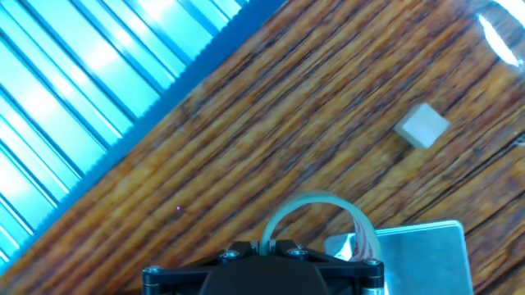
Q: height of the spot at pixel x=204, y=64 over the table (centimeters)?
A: roughly 0.0 centimetres
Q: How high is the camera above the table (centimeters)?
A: roughly 36.4 centimetres
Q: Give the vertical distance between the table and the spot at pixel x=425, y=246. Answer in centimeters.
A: roughly 1.5 centimetres
